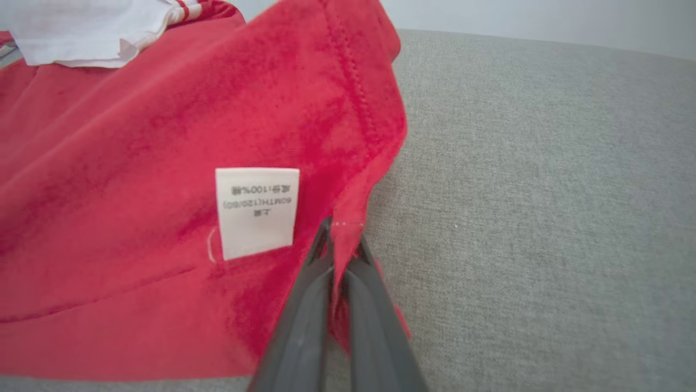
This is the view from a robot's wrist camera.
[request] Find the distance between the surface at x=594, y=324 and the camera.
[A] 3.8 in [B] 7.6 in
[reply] A
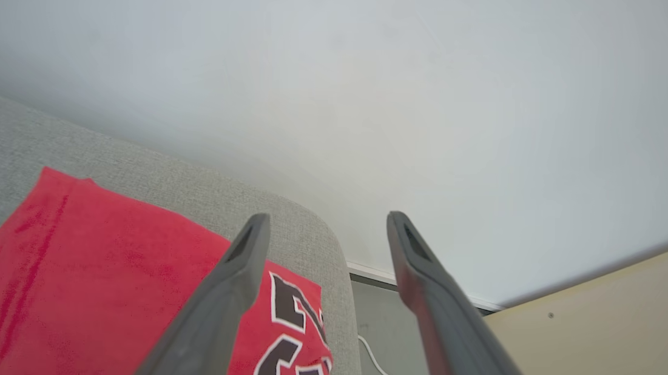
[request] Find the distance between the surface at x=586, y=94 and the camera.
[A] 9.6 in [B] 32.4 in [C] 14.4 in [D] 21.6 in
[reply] C
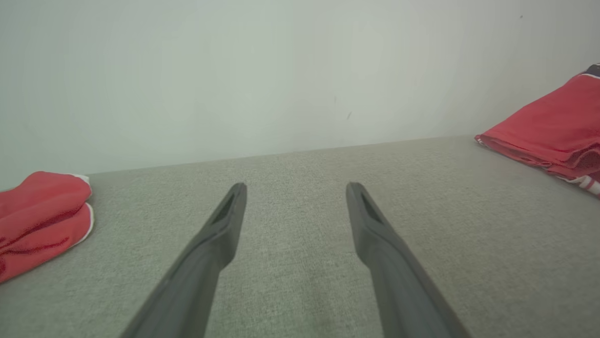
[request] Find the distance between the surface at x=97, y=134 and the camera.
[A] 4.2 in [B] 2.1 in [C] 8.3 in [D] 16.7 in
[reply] D
